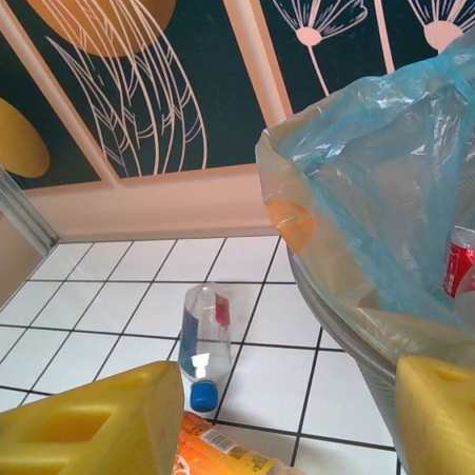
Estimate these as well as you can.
If I push the red-labelled bottle seen at x=473, y=237 from its left side, will it move toward the centre or away from the centre of the photo?
A. toward the centre
B. away from the centre
-> B
Poking the red-labelled bottle seen at x=473, y=237 so it drifts away from the blue-capped bottle seen at x=204, y=358: right or left side, as the camera sees it?
A. left
B. right
-> A
Would it be a mistake to say the red-labelled bottle seen at x=473, y=237 is farther from the camera than the blue-capped bottle seen at x=204, y=358?
A. no
B. yes
-> B
If this photo were rotated 180 degrees, which would then sit nearer the bottom edge, the red-labelled bottle seen at x=473, y=237 or the blue-capped bottle seen at x=204, y=358?
A. the red-labelled bottle
B. the blue-capped bottle
-> A
